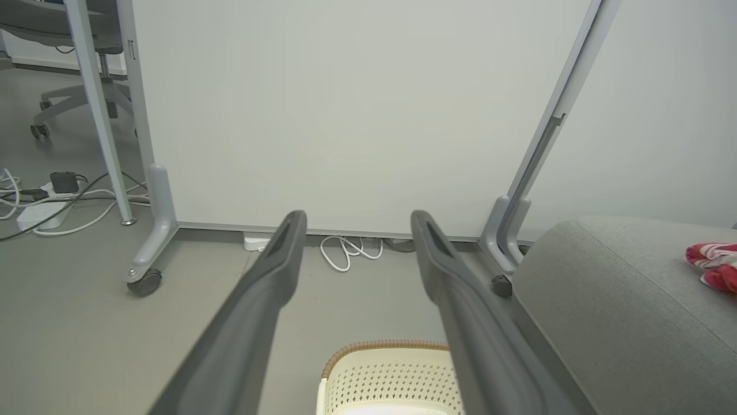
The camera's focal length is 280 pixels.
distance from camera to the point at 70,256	665 millimetres.
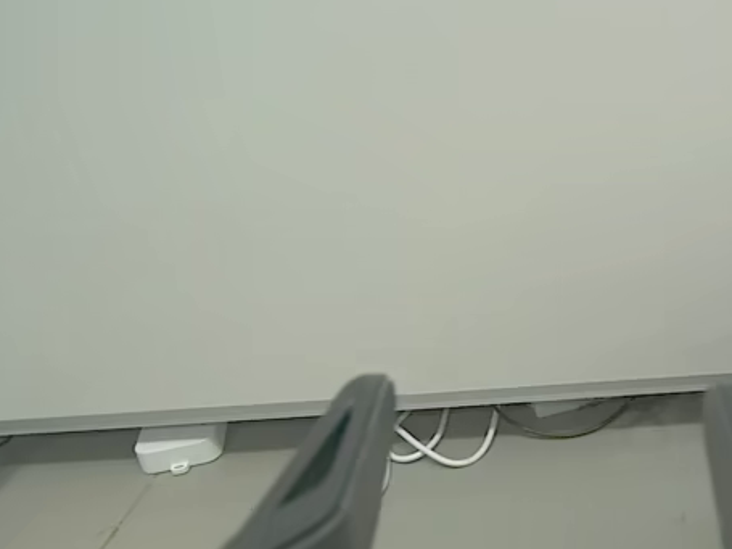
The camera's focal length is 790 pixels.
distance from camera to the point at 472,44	672 millimetres.
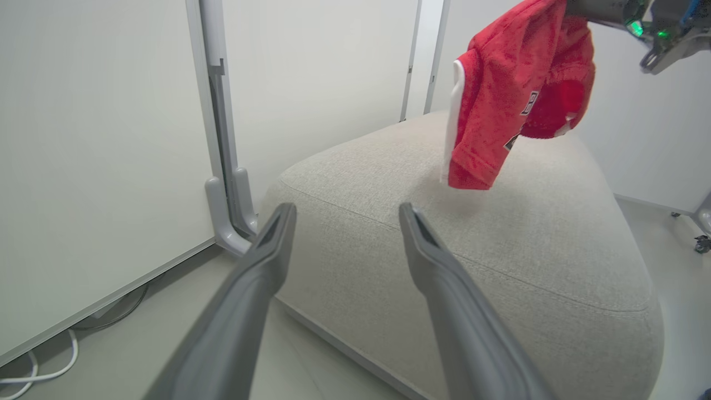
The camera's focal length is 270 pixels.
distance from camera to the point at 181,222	605 millimetres.
